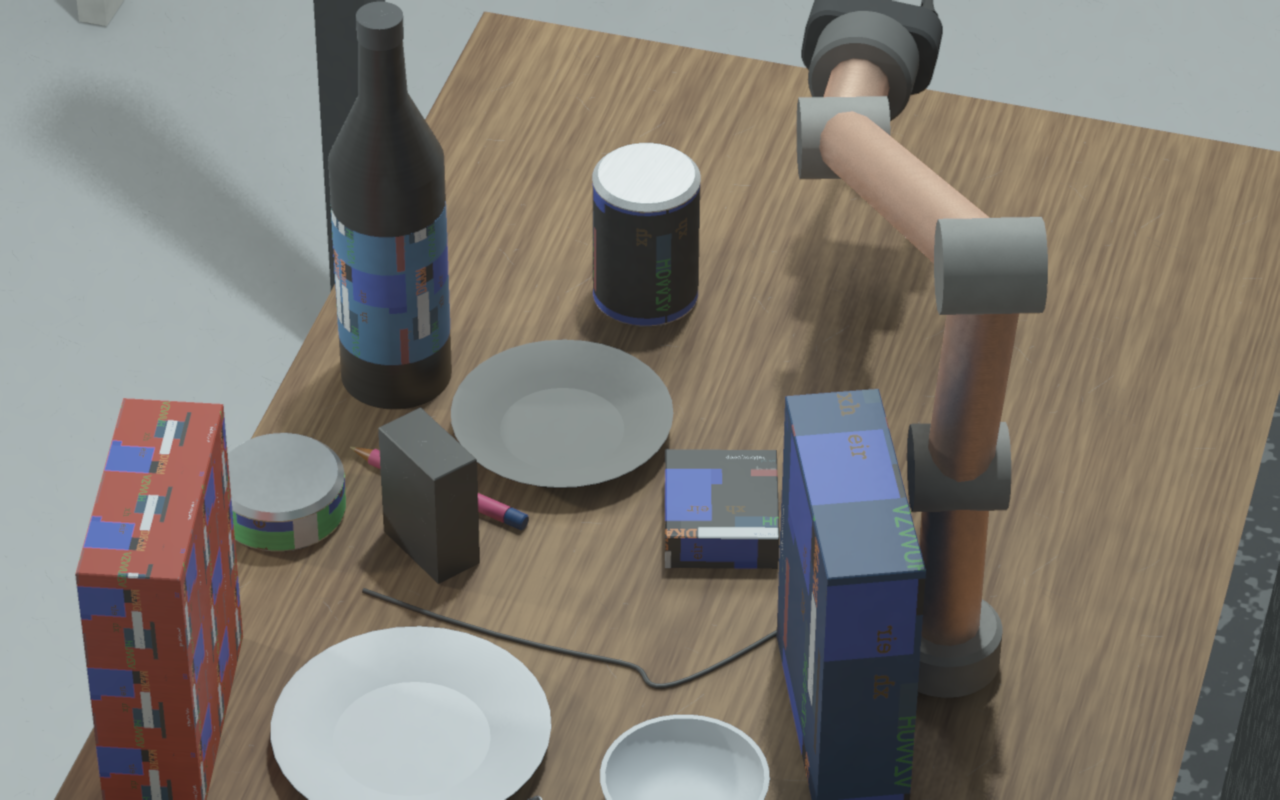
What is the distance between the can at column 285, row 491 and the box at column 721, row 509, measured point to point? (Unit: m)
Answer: 0.28
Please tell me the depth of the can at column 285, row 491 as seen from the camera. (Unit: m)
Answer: 2.64
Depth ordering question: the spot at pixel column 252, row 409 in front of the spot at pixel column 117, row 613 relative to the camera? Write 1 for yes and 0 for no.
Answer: 0
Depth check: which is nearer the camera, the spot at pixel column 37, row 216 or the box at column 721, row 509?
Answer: box at column 721, row 509
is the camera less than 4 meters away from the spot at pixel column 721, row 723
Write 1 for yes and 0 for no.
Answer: 1
